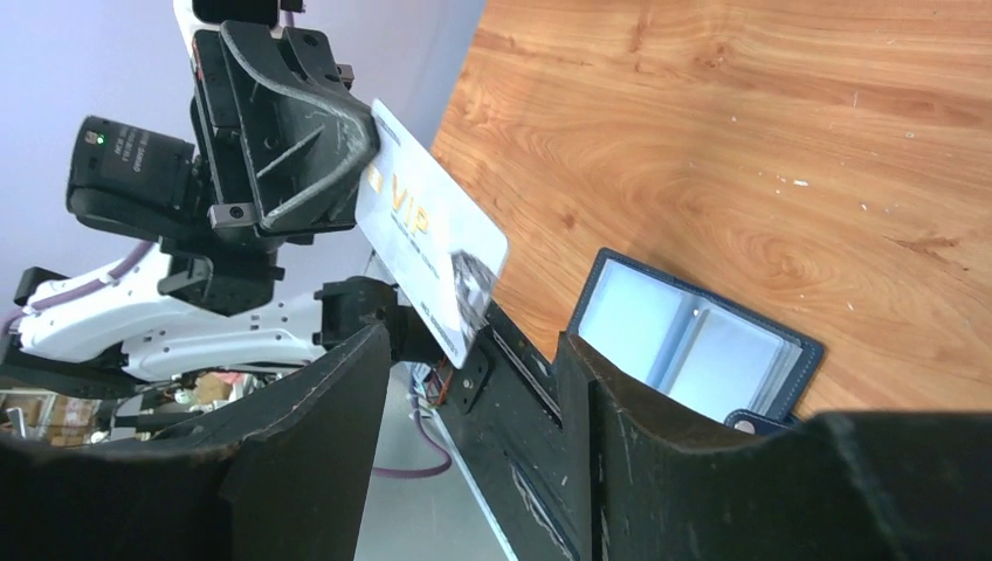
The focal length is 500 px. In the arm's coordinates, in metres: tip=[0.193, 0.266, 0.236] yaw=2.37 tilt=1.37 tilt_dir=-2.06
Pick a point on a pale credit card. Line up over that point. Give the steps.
Pale credit card: pixel (439, 242)
Where the gripper would land: (807, 390)
Gap right in the image ≈ -0.003 m
Gap up in the image ≈ 0.029 m
Image right, in the arm's axes = (cos(yaw), sin(yaw)) = (cos(2.37), sin(2.37)) = (-0.717, 0.697)
Image up, in the arm's axes = (-sin(yaw), cos(yaw)) = (-0.697, -0.717)
Move = gap right × image right + gap up × image up = -0.003 × (-0.717, 0.697) + 0.029 × (-0.697, -0.717) = (-0.018, -0.023) m
Target = tip + move = (0.193, 0.266) + (-0.018, -0.023) = (0.175, 0.243) m
Distance to move = √((-0.018)² + (-0.023)²) = 0.029 m
Lined up to begin with (within 0.02 m)? 0.029 ≥ 0.02, so no
